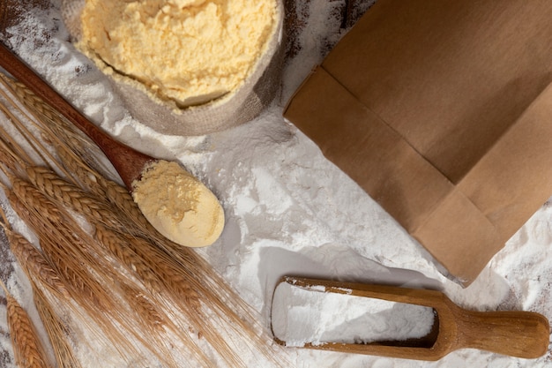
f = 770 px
I need to know: is the folded paper bag edge near <409, 185> over 41 in from the camera? Yes or no? no
Tell me the distance between the wooden scoop near <443, 327> and the folded paper bag edge near <409, 185>. Straight line: 4.5 in.
How far away from the viewer does the wooden scoop handle near <503, 332> sit? I'd say 19.3 in.
How far off is the spot at pixel <41, 1> from whoever took this picture? Its depth is about 20.2 in.
I want the one farther from the camera, the spot at pixel <431, 82> or the wooden scoop near <443, 327>. The wooden scoop near <443, 327> lies farther out.
Checking: how far is the spot at pixel <44, 117> from my camera right now? 20.0 in, roughly.
